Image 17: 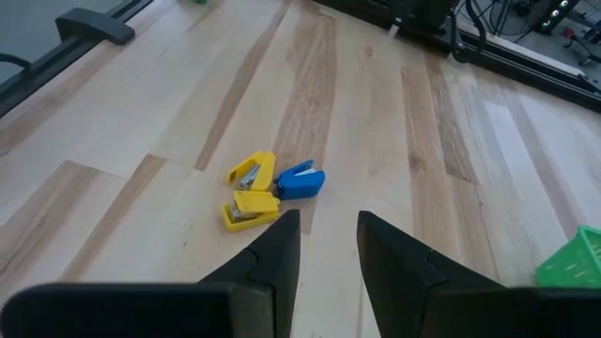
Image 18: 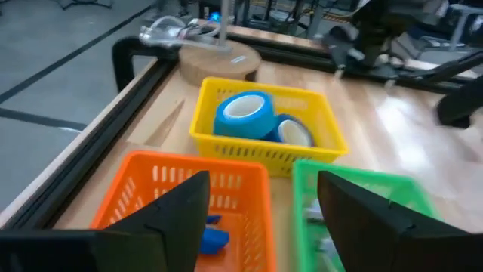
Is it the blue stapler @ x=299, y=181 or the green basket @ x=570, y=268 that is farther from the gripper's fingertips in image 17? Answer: The green basket.
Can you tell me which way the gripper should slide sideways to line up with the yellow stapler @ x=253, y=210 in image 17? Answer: Left.
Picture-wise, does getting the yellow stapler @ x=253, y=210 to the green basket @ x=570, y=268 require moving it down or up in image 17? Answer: Down.
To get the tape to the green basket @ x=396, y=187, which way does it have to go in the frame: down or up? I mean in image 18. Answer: Down.
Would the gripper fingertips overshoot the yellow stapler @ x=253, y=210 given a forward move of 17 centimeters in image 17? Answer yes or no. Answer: Yes.
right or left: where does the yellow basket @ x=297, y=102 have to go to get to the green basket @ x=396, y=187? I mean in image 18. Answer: Right.
